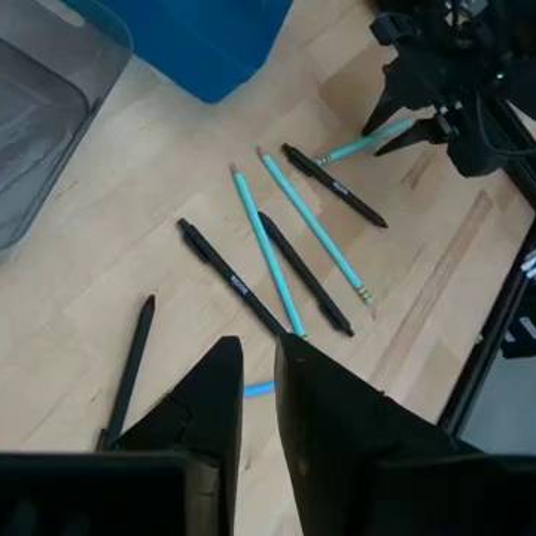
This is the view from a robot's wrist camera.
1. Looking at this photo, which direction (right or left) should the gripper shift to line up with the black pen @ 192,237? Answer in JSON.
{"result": "left"}
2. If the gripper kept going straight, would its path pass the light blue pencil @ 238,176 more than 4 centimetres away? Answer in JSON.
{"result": false}
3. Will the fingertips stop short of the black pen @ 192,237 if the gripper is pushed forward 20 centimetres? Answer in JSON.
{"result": true}
